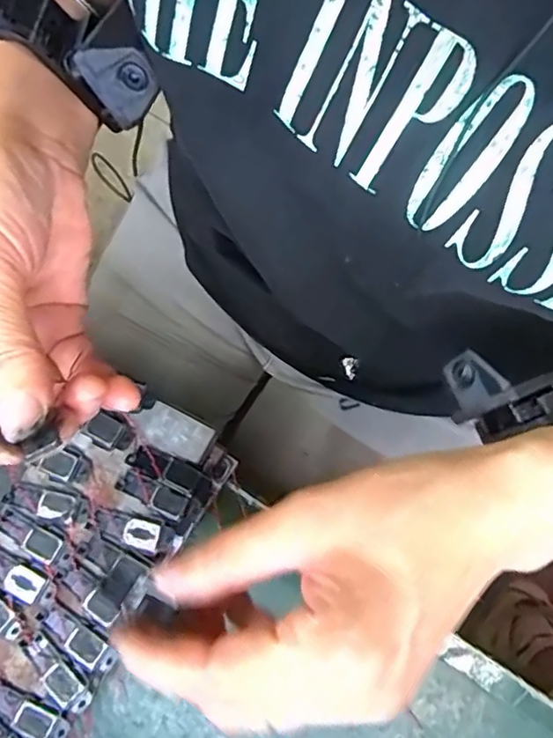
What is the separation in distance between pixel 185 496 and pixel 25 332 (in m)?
0.108

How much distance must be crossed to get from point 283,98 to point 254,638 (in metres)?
0.181

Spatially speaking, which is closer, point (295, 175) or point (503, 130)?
point (503, 130)

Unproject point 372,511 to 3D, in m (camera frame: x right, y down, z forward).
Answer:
(0.031, 0.045, 0.188)

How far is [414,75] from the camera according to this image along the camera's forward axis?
185 mm

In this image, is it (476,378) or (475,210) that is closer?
(475,210)

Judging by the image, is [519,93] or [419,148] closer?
[519,93]

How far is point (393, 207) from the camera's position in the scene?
8.61 inches

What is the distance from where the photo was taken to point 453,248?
216 mm

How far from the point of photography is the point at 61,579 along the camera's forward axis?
26.6 cm

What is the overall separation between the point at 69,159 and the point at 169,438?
0.130 metres

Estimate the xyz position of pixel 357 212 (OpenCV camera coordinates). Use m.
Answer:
(0.032, -0.061, 0.231)

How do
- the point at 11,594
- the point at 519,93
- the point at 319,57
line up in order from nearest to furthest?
1. the point at 519,93
2. the point at 319,57
3. the point at 11,594

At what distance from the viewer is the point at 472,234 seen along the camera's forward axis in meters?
0.207

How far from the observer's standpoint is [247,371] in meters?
0.463

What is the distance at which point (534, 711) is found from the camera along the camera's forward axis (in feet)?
0.904

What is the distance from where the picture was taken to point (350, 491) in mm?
197

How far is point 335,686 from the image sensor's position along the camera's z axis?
0.550 ft

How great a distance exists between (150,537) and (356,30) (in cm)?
21.8

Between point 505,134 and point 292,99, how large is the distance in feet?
0.244

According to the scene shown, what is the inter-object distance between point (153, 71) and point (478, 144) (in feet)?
0.416

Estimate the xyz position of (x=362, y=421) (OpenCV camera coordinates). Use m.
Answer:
(0.063, 0.038, 0.430)

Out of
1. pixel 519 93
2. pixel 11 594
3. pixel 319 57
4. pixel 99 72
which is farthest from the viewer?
pixel 11 594
